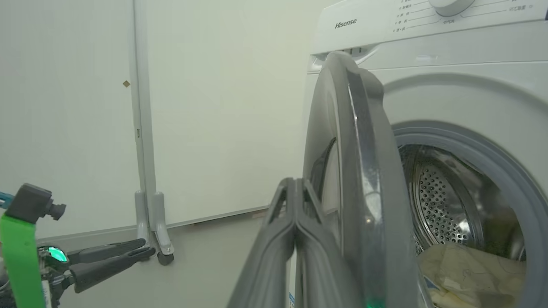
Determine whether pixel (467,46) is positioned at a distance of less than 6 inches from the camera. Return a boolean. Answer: False
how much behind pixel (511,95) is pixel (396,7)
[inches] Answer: 3.6 inches
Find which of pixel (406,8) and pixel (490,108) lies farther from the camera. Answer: Pixel (406,8)
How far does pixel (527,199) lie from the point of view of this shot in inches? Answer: 8.8 inches
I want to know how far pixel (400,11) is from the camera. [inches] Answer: 12.1 inches
